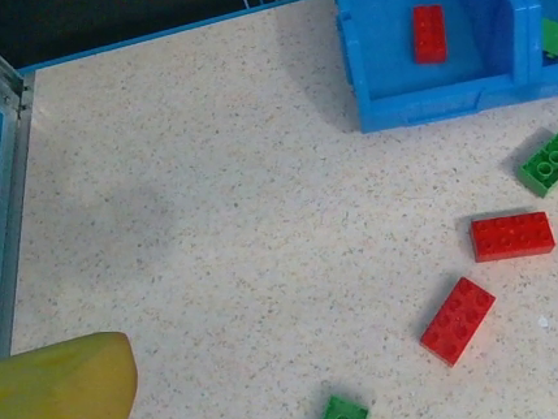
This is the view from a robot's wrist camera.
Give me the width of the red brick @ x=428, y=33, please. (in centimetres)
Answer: 3.4cm.
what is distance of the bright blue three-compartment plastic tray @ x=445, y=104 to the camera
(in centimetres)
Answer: 46.1cm.
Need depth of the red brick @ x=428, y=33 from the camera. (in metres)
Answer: 0.530m.
